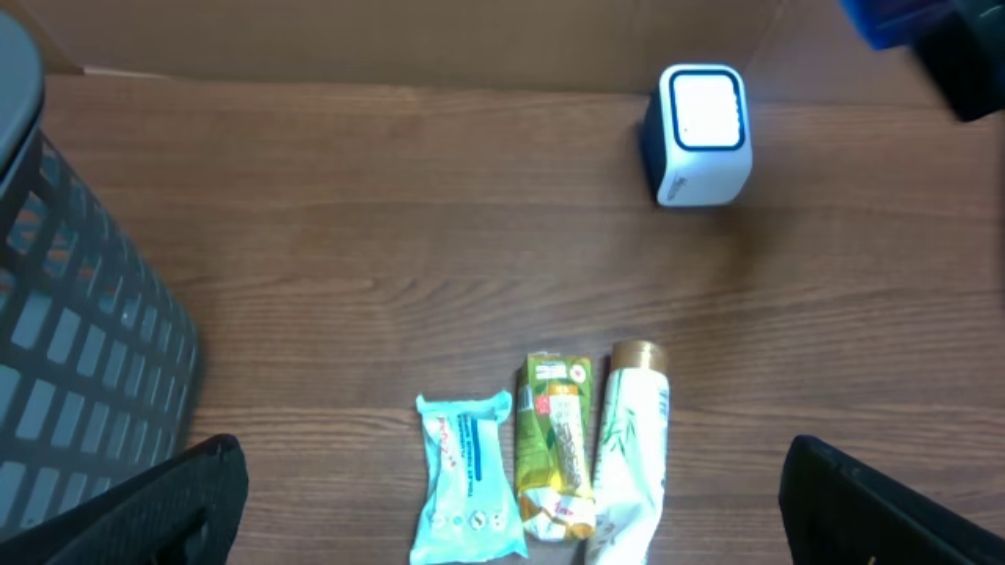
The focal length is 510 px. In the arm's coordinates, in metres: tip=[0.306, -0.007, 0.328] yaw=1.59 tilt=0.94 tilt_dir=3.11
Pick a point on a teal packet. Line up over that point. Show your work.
Teal packet: pixel (468, 532)
Going straight down, the gripper lands at: (468, 526)
Error right in the picture ≈ 0.000 m
Error up in the picture ≈ -0.004 m
Picture right, in the arm's axes = (cos(yaw), sin(yaw)) = (cos(1.59), sin(1.59)) = (-0.019, 1.000)
Picture up, in the arm's axes = (-sin(yaw), cos(yaw)) = (-1.000, -0.019)
Move = error right * picture right + error up * picture up = 0.000 * (-0.019, 1.000) + (-0.004) * (-1.000, -0.019) = (0.004, 0.000) m
Goal = tip + move = (0.306, -0.007) + (0.004, 0.000) = (0.310, -0.007) m
Length of the move = sqrt(0.004^2 + 0.000^2) = 0.004 m
Lined up to begin with (within 0.02 m)? 0.004 < 0.02, so yes
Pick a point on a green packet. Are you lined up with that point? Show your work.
Green packet: pixel (556, 377)
Going straight down, the gripper lands at: (468, 526)
Error right in the picture ≈ 0.064 m
Error up in the picture ≈ 0.106 m
Picture right, in the arm's axes = (cos(yaw), sin(yaw)) = (cos(1.59), sin(1.59)) = (-0.019, 1.000)
Picture up, in the arm's axes = (-sin(yaw), cos(yaw)) = (-1.000, -0.019)
Move = error right * picture right + error up * picture up = 0.064 * (-0.019, 1.000) + 0.106 * (-1.000, -0.019) = (-0.107, 0.062) m
Goal = tip + move = (0.306, -0.007) + (-0.107, 0.062) = (0.199, 0.055) m
Length of the move = sqrt((-0.107)^2 + 0.062^2) = 0.124 m
Lined up (within 0.02 m)? 0.124 >= 0.02, so no
